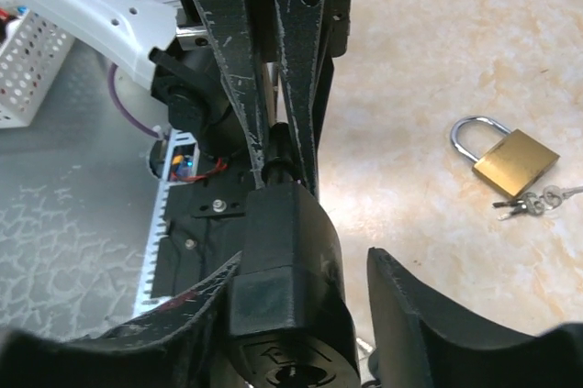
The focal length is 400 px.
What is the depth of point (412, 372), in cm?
8.0
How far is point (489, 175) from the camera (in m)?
0.381
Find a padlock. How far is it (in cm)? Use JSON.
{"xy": [514, 163], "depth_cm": 38.1}
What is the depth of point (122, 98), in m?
0.543
